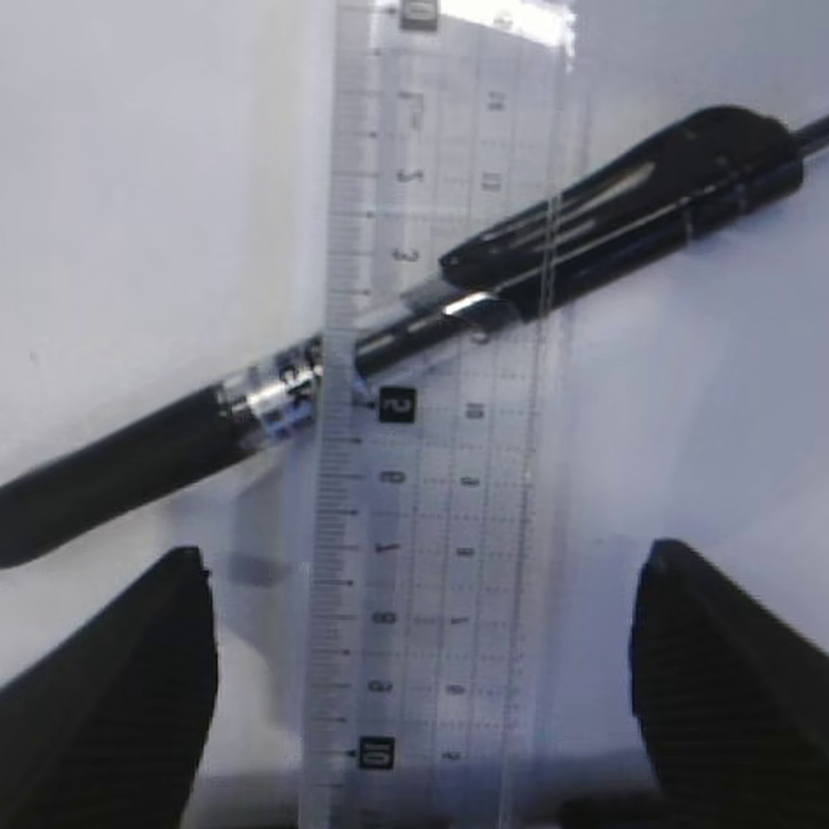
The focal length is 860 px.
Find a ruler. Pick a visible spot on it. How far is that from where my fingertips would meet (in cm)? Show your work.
Where the fingertips would meet: at (417, 569), depth ≈ 12.1 cm
Ruler: at (455, 132), depth ≈ 12.3 cm
Ahead = object depth - fingertip depth = 12.3 - 12.1 = 0.2 cm
Right of the fingertips ≈ 0.5 cm
Down from the fingertips ≈ -6.2 cm
Distance = √(ahead² + right² + down²) = √(0.2² + 0.5² + (-6.2)²) = 6.2 cm
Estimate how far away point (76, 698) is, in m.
0.080
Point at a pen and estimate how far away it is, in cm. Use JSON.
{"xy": [729, 158], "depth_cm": 11.7}
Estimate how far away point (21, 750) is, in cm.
7.2
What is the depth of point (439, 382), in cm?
12.1
